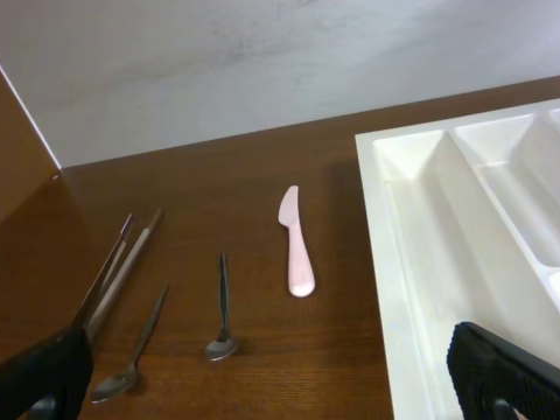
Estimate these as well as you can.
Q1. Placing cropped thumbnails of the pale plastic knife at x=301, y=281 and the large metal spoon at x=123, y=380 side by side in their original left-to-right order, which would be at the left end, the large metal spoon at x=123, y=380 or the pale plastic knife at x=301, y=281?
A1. The large metal spoon

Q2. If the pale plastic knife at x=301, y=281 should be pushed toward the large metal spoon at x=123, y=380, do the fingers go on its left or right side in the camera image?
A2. Right

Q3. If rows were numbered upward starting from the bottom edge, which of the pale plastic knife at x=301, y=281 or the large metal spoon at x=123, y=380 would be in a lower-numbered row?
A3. The large metal spoon

